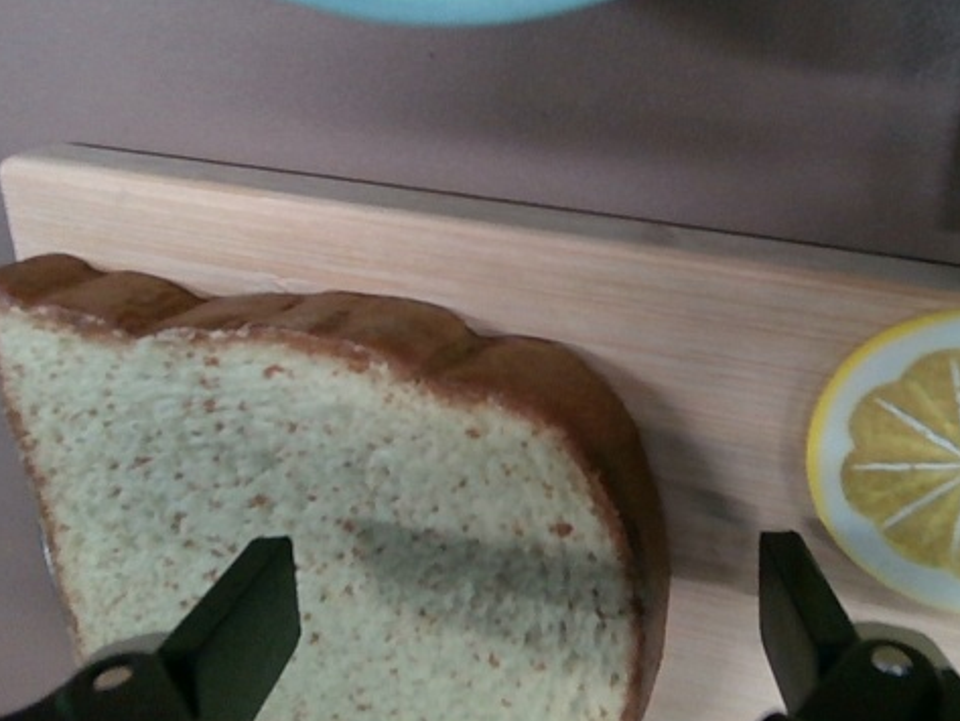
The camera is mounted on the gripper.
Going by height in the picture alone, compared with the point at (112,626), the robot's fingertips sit higher.
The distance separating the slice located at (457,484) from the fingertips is 3 centimetres.
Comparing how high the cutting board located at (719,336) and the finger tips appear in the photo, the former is higher.
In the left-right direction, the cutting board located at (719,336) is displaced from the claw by 4 centimetres to the right.
